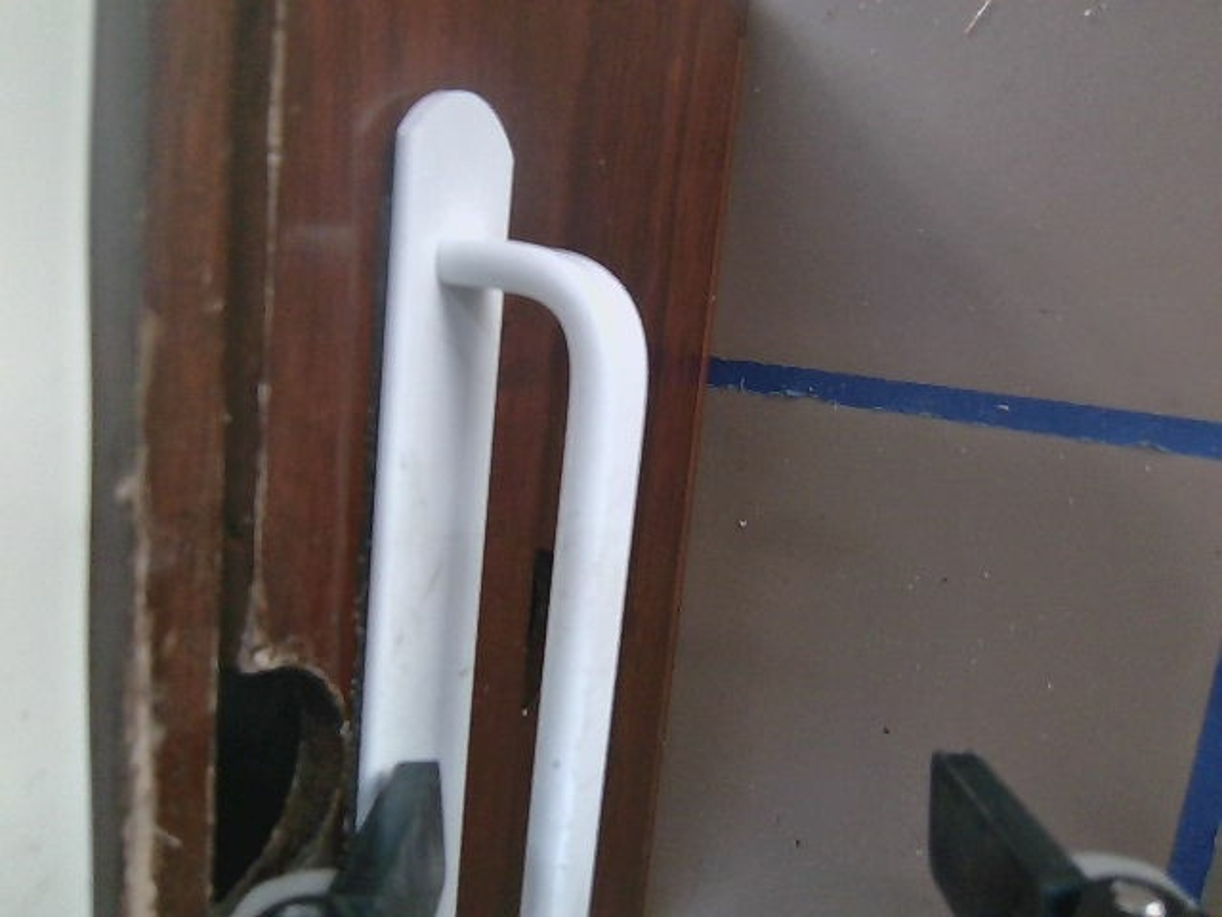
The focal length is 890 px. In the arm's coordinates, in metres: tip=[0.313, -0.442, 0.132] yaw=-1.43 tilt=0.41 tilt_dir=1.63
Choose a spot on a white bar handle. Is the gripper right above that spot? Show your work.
White bar handle: pixel (592, 572)
Going straight down, the gripper lands at: (820, 615)
Offset right in the image ~ -0.007 m
Offset up in the image ~ 0.042 m
Image right, in the arm's axes = (cos(yaw), sin(yaw)) = (cos(-1.43), sin(-1.43)) = (0.140, -0.990)
Image up, in the arm's axes = (-sin(yaw), cos(yaw)) = (0.990, 0.140)
Move = offset right * image right + offset up * image up = -0.007 * (0.140, -0.990) + 0.042 * (0.990, 0.140) = (0.041, 0.013) m
Goal = tip + move = (0.313, -0.442) + (0.041, 0.013) = (0.354, -0.429) m
Length of the move = sqrt(0.041**2 + 0.013**2) = 0.043 m
Lined up (within 0.02 m)? 0.043 >= 0.02, so no
